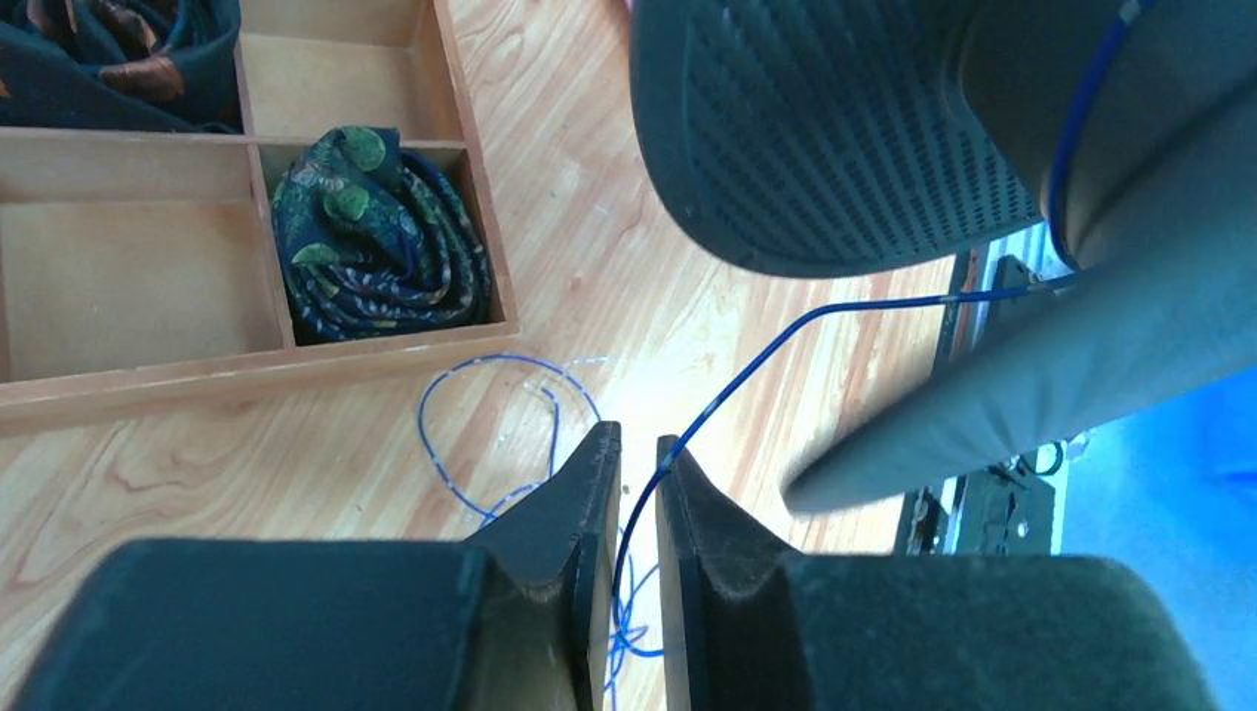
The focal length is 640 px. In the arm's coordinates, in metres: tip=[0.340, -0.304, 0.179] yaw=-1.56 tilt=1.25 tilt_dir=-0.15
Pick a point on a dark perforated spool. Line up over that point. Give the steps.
Dark perforated spool: pixel (826, 178)
Going straight down, the gripper lands at: (476, 510)
Offset right in the picture: about 0.008 m
Offset up in the picture: about 0.038 m
Picture right, in the arm's axes = (cos(yaw), sin(yaw)) = (cos(-1.56), sin(-1.56)) = (0.011, -1.000)
Picture up, in the arm's axes = (-sin(yaw), cos(yaw)) = (1.000, 0.011)
Move = offset right * picture right + offset up * picture up = 0.008 * (0.011, -1.000) + 0.038 * (1.000, 0.011) = (0.038, -0.008) m
Goal = tip + move = (0.340, -0.304) + (0.038, -0.008) = (0.378, -0.312) m
Length of the move = sqrt(0.038^2 + (-0.008)^2) = 0.039 m
Lined up to begin with (within 0.02 m)? 0.039 >= 0.02, so no
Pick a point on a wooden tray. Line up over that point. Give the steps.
Wooden tray: pixel (146, 325)
Going straight down, the gripper lands at: (476, 510)
Offset right in the picture: about -0.138 m
Offset up in the picture: about 0.059 m
Picture right, in the arm's axes = (cos(yaw), sin(yaw)) = (cos(-1.56), sin(-1.56)) = (0.011, -1.000)
Picture up, in the arm's axes = (-sin(yaw), cos(yaw)) = (1.000, 0.011)
Move = offset right * picture right + offset up * picture up = -0.138 * (0.011, -1.000) + 0.059 * (1.000, 0.011) = (0.057, 0.139) m
Goal = tip + move = (0.340, -0.304) + (0.057, 0.139) = (0.397, -0.165) m
Length of the move = sqrt(0.057^2 + 0.139^2) = 0.150 m
Lined up to begin with (within 0.02 m)? 0.150 >= 0.02, so no
